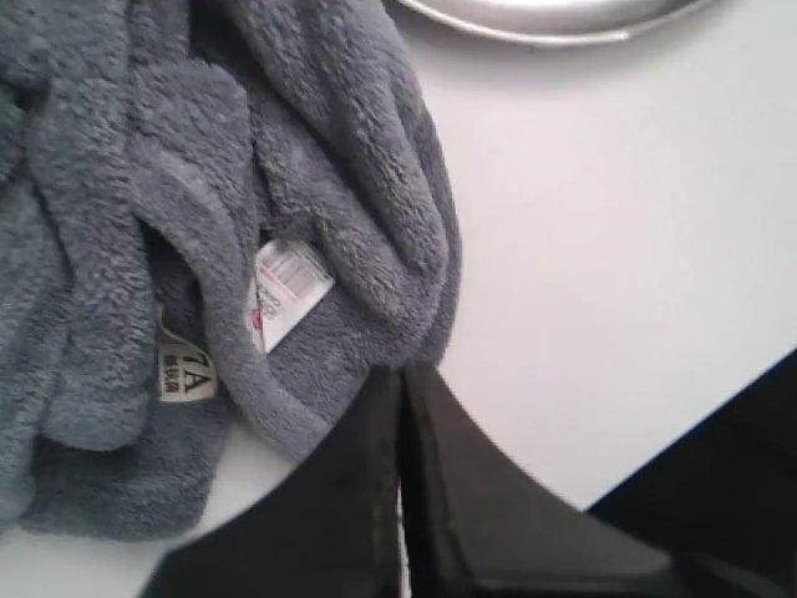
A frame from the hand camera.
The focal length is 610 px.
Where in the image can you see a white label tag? (284,290)
